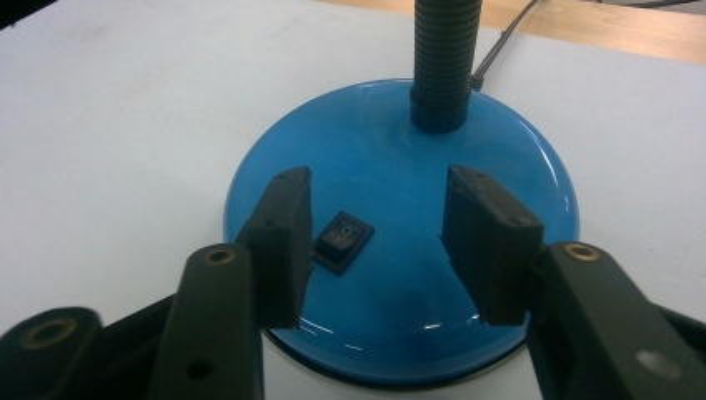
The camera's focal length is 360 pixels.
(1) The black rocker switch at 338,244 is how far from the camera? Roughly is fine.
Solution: 12 centimetres
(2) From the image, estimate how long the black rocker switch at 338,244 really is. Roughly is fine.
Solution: 2 centimetres
